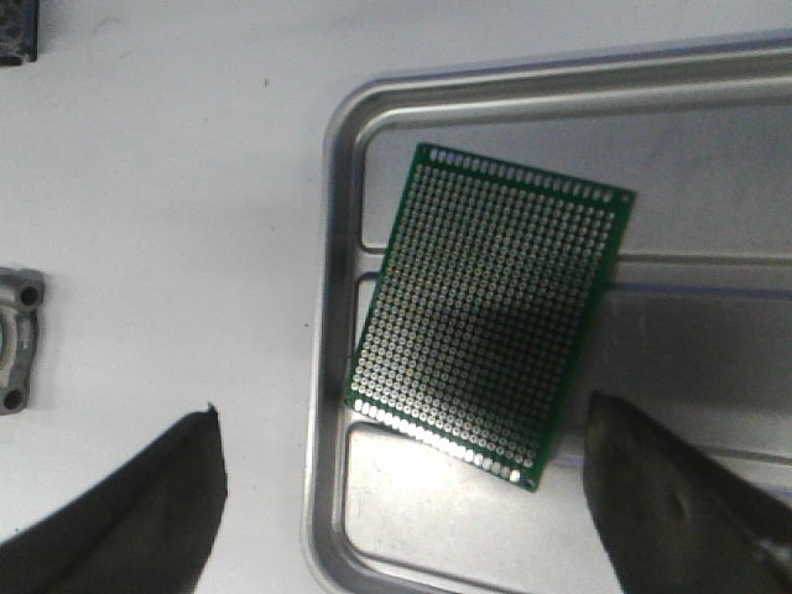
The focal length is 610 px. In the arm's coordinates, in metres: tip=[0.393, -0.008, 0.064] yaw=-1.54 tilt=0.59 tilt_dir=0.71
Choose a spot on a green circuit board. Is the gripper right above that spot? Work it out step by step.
Green circuit board: at (501, 253)
Going straight down, the gripper lands at: (483, 416)
Offset right in the picture ≈ 0.006 m
Offset up in the picture ≈ 0.044 m
Picture right, in the arm's axes = (cos(yaw), sin(yaw)) = (cos(-1.54), sin(-1.54)) = (0.031, -1.000)
Picture up, in the arm's axes = (-sin(yaw), cos(yaw)) = (1.000, 0.031)
Move = offset right × picture right + offset up × picture up = 0.006 × (0.031, -1.000) + 0.044 × (1.000, 0.031) = (0.044, -0.005) m
New position = tip + move = (0.393, -0.008) + (0.044, -0.005) = (0.437, -0.013) m
Length of the move = √(0.044² + (-0.005)²) = 0.044 m
Lined up (within 0.02 m)? 0.044 ≥ 0.02, so no
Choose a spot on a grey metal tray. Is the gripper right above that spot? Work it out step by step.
Grey metal tray: at (688, 130)
Going straight down, the gripper lands at: (483, 416)
Offset right in the picture ≈ 0.053 m
Offset up in the picture ≈ 0.069 m
Picture right, in the arm's axes = (cos(yaw), sin(yaw)) = (cos(-1.54), sin(-1.54)) = (0.031, -1.000)
Picture up, in the arm's axes = (-sin(yaw), cos(yaw)) = (1.000, 0.031)
Move = offset right × picture right + offset up × picture up = 0.053 × (0.031, -1.000) + 0.069 × (1.000, 0.031) = (0.071, -0.051) m
New position = tip + move = (0.393, -0.008) + (0.071, -0.051) = (0.464, -0.059) m
Length of the move = √(0.071² + (-0.051)²) = 0.087 m
Lined up (within 0.02 m)? 0.087 ≥ 0.02, so no
